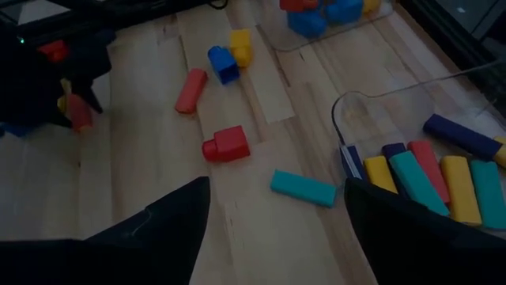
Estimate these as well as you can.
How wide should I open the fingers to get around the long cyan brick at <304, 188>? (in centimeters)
about 2.6 centimeters

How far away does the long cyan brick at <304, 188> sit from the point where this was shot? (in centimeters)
about 30.4 centimeters

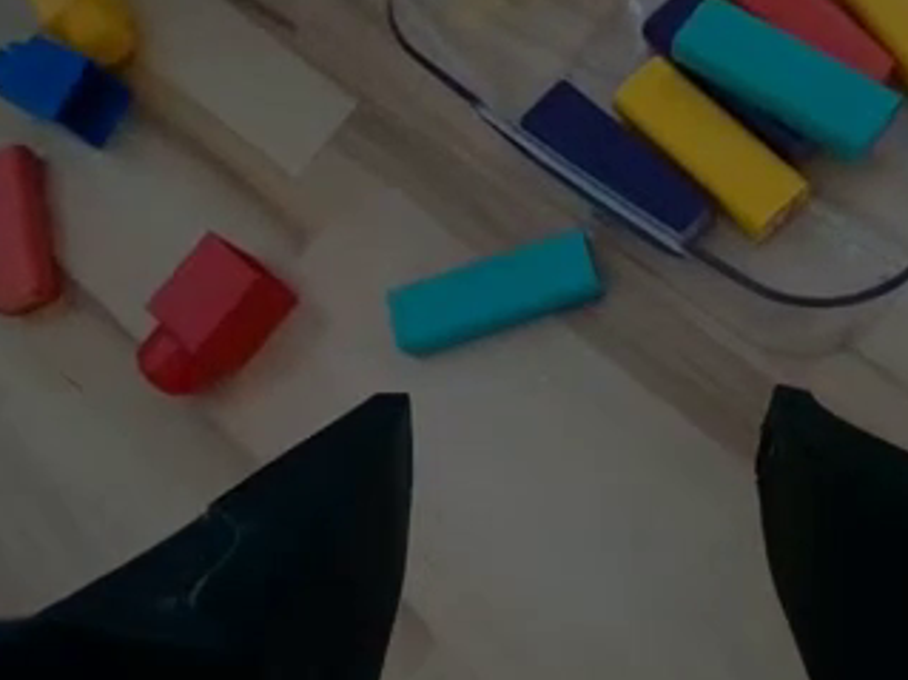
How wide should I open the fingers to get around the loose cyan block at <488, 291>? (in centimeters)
about 2.7 centimeters

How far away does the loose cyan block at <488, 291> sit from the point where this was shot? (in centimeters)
about 32.9 centimeters

